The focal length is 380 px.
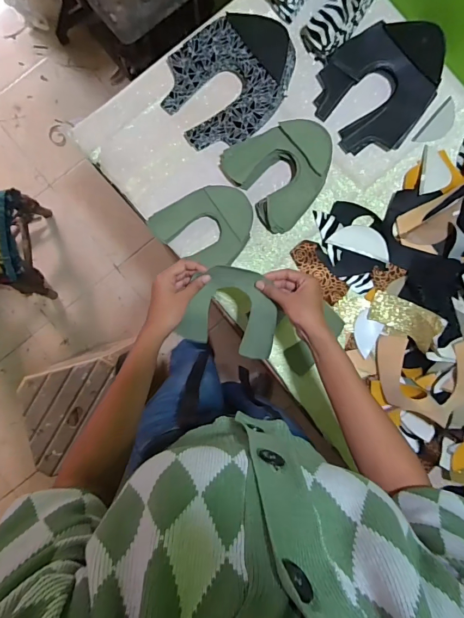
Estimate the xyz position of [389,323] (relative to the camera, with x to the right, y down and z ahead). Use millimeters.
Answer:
(271, 26, 656)

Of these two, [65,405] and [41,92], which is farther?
[41,92]

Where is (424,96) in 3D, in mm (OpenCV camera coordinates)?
(330, -365, 652)

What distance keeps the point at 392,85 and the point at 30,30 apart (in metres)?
1.488

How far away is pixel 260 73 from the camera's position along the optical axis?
653 mm

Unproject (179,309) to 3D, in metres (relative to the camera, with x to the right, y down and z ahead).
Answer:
(-0.074, 0.001, 0.536)

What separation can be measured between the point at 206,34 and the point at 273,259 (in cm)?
40.3

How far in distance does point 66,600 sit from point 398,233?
0.680 meters

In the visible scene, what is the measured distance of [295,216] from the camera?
67.1cm

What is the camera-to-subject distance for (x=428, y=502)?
1.226 ft

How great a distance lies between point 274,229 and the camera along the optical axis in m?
0.665

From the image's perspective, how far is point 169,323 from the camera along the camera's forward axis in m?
0.524

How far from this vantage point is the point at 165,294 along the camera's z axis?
0.533 metres

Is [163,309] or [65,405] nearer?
[163,309]

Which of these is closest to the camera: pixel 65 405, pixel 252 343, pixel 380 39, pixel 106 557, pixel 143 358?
pixel 106 557

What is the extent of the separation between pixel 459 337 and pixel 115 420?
1.834 ft

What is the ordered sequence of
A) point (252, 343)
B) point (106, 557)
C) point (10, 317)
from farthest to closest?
point (10, 317) > point (252, 343) > point (106, 557)

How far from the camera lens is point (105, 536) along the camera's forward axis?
0.244 meters

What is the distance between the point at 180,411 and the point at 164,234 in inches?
12.30

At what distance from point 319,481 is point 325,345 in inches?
8.68

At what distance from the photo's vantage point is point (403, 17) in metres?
0.688

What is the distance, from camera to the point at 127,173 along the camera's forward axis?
68.6cm

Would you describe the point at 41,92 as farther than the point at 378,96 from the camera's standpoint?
Yes
